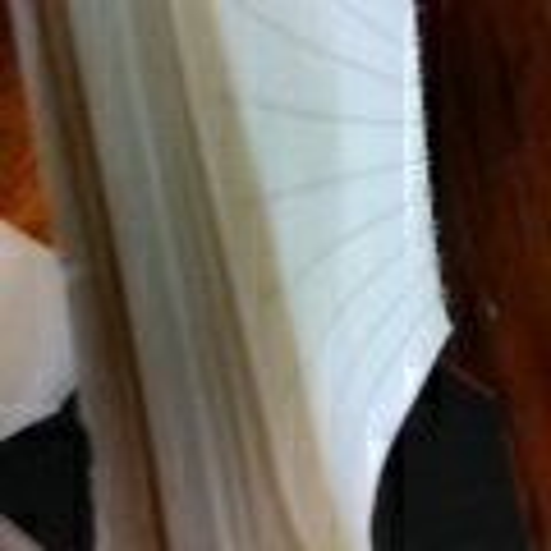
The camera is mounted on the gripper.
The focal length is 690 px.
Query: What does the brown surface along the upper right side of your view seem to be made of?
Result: It seems to be made of wood.
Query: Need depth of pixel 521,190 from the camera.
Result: I'd estimate 24.4 cm.
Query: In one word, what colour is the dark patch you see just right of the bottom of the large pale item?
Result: Black
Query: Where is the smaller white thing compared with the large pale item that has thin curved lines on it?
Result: To the left of it
